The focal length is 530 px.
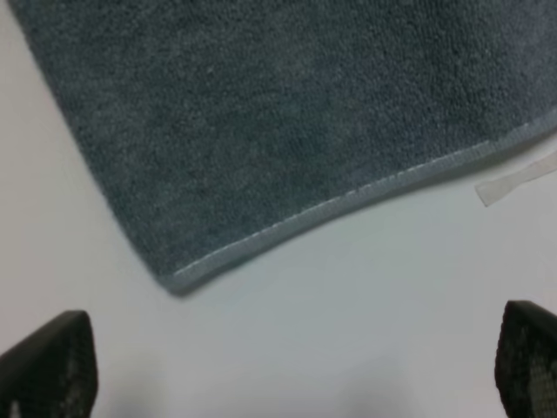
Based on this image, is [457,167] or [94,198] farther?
[457,167]

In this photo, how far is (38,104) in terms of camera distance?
0.620 ft

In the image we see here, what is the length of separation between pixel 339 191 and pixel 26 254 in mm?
119

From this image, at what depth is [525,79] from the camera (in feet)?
0.663

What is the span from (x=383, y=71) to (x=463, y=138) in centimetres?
4.0

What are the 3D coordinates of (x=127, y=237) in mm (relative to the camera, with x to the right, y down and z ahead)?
(-57, 10, 197)

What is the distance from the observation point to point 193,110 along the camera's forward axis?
0.193m

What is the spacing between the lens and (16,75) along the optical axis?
0.609 feet

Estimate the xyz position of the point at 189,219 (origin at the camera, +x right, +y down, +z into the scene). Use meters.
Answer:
(-0.034, 0.004, 0.197)

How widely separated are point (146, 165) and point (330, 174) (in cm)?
6.9

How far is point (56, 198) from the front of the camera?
0.194 m

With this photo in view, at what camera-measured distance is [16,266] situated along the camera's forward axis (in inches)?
7.68

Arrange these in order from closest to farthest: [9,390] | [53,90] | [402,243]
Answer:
[9,390] < [53,90] < [402,243]

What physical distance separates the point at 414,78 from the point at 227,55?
0.071m

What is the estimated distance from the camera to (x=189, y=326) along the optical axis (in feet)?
0.689

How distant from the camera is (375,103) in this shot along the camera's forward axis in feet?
0.668

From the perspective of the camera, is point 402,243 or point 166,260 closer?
point 166,260

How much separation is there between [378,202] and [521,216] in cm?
6.6

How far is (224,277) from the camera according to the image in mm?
210

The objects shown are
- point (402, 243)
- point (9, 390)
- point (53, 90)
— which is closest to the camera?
point (9, 390)

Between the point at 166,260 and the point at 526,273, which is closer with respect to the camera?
the point at 166,260

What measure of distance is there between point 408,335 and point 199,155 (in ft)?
0.384

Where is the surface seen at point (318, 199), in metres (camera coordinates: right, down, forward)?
(0.015, -0.004, 0.206)
